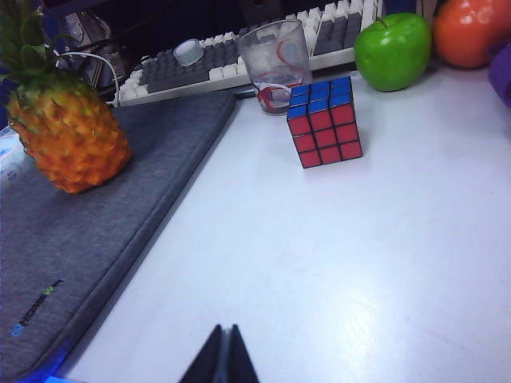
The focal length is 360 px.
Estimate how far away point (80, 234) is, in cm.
34.9
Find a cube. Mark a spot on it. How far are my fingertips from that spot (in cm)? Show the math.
Where the fingertips would meet: pixel (226, 331), depth ~ 9.6 cm
Cube: pixel (322, 121), depth ~ 32.2 cm
Ahead = object depth - fingertip depth = 32.2 - 9.6 = 22.6 cm
Right of the fingertips ~ 6.4 cm
Down from the fingertips ~ -9.8 cm
Distance = sqrt(ahead**2 + right**2 + down**2) = sqrt(22.6**2 + 6.4**2 + (-9.8)**2) = 25.5 cm
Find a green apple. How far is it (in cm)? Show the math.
Position in the image: (393, 48)
Opposite edges: (379, 20), (410, 82)
Size in the image = sqrt((410 - 379)**2 + (82 - 20)**2) = 69 px
Real size ~ 7.6 cm
Depth = focal length * real size / size in the image = 360 * 7.6 / 69 = 39.7 cm
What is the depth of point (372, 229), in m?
0.272
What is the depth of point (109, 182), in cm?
41.5
